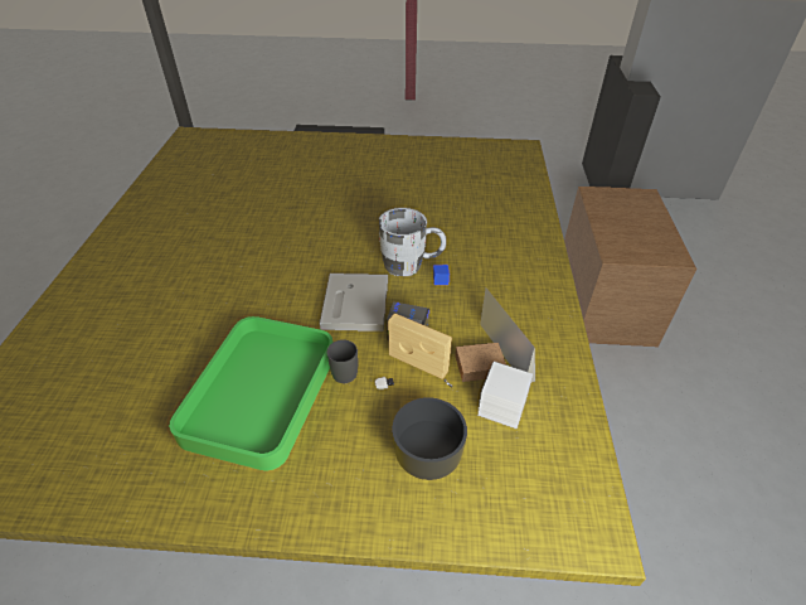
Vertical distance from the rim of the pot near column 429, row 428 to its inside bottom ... 5 cm
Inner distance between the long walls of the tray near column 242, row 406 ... 17 cm
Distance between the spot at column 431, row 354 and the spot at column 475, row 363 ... 8 cm
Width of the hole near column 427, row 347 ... 3 cm
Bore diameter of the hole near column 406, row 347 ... 3 cm
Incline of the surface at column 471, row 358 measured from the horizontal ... 0°
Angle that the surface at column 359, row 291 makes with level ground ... 1°
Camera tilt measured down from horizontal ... 44°
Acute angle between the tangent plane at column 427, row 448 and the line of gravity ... 90°
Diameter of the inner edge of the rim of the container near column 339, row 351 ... 5 cm
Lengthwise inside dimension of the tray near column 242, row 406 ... 24 cm
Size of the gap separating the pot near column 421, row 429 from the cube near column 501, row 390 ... 5 cm
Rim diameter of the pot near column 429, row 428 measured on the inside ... 10 cm
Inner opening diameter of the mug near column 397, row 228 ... 8 cm
